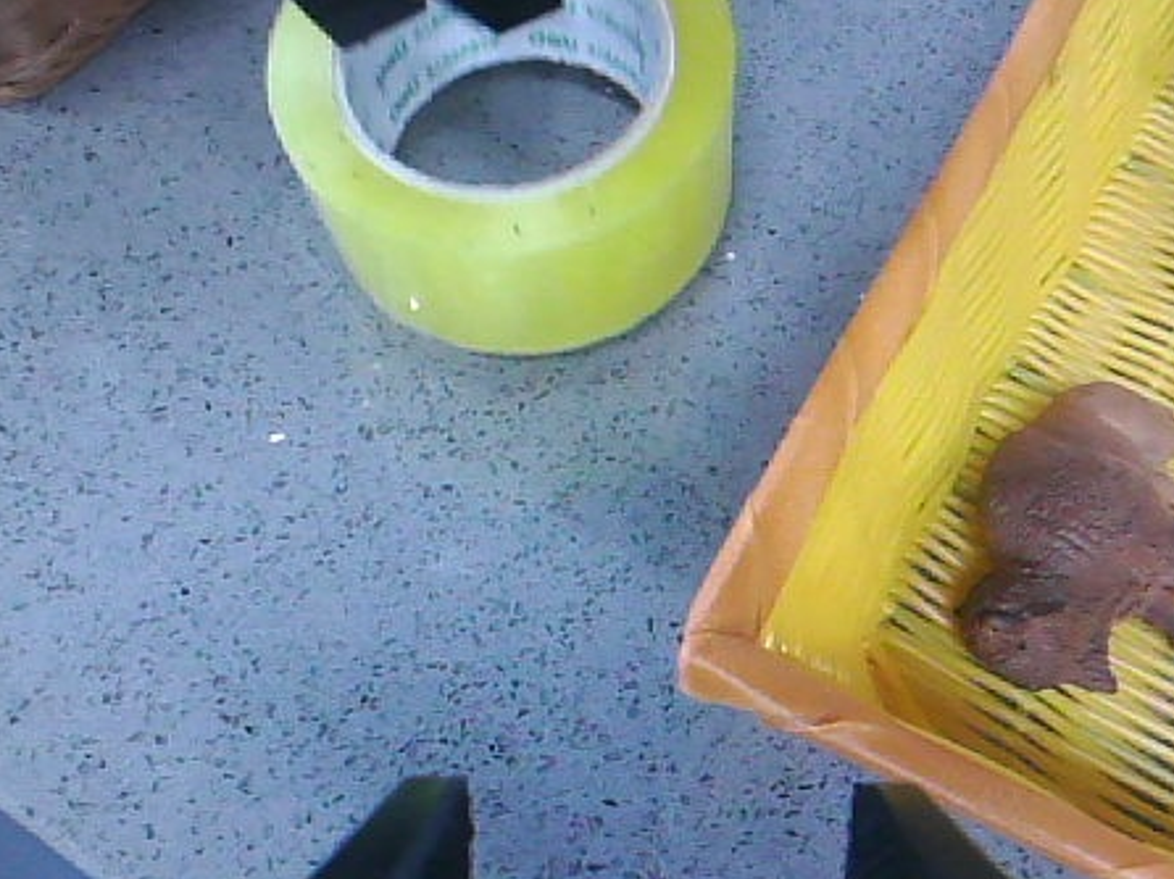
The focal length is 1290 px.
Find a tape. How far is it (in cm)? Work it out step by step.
Pixel: (554, 264)
Endpoints: (315, 196), (730, 124)
Apparent span = √((730 − 315)² + (196 − 124)²) = 421 px
True span ≈ 10.0 cm
Depth = focal length × true span ÷ apparent span = 1290 × 10.0 ÷ 421 = 30.6 cm
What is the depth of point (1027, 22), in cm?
30.2
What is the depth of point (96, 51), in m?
0.38
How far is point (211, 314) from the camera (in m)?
0.35
